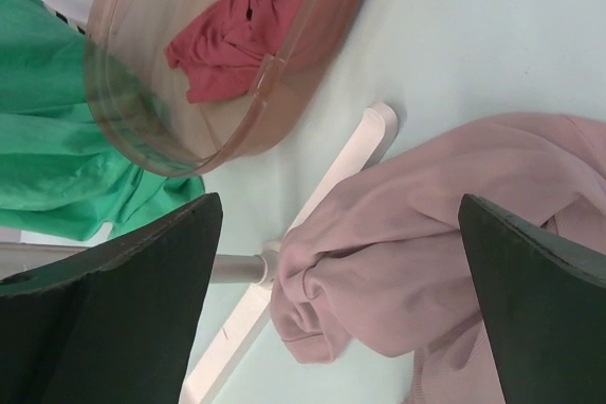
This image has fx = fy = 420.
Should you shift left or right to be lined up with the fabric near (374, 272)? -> Hmm, right.
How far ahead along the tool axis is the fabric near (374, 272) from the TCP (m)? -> It's 0.033 m.
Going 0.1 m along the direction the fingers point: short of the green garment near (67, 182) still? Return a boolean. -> True
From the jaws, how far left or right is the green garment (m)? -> Maybe 0.294 m to the left.
